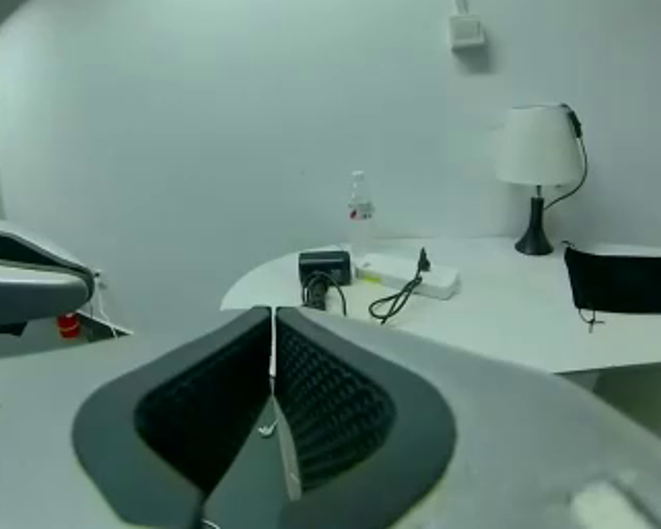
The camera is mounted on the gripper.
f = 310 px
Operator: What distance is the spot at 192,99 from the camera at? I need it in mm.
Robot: 927 millimetres
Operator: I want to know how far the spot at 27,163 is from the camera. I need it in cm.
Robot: 137.0 centimetres
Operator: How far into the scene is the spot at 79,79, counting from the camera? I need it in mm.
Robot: 1012 millimetres
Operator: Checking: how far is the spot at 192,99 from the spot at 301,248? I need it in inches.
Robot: 26.2 inches
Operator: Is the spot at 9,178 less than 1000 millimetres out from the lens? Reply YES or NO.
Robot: NO
